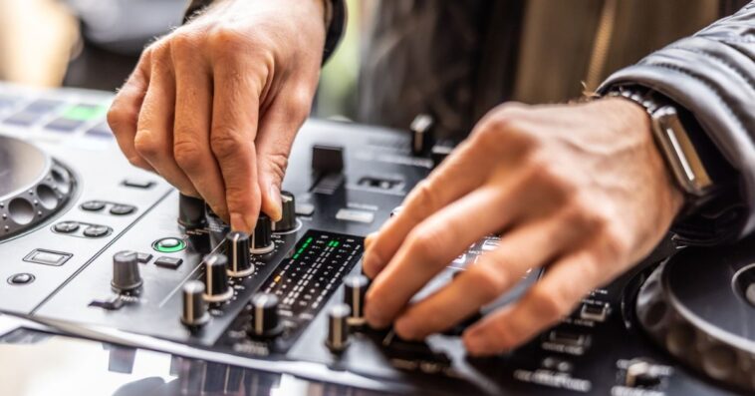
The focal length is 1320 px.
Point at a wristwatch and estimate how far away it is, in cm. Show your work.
Location: (676, 146)
Endpoints: (638, 86), (710, 198)
Span in pixels = √((710 − 638)² + (198 − 86)²) = 133 px
True span ≈ 5.1 cm
Distance from the camera = focal length × true span ÷ span in pixels = 1320 × 5.1 ÷ 133 = 50.6 cm
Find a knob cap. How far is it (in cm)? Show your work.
Location: (356, 297)
Endpoints: (355, 275), (356, 325)
Span in pixels = √((356 − 355)² + (325 − 275)²) = 50 px
True span ≈ 1.9 cm
Distance from the camera = focal length × true span ÷ span in pixels = 1320 × 1.9 ÷ 50 = 50.2 cm
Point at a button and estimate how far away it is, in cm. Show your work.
Location: (47, 257)
Endpoints: (24, 257), (70, 257)
Span in pixels = 70 − 24 = 46 px
True span ≈ 1.9 cm
Distance from the camera = focal length × true span ÷ span in pixels = 1320 × 1.9 ÷ 46 = 54.5 cm
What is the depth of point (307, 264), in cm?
54.1
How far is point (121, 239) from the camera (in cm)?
56.7
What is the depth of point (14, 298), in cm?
51.8
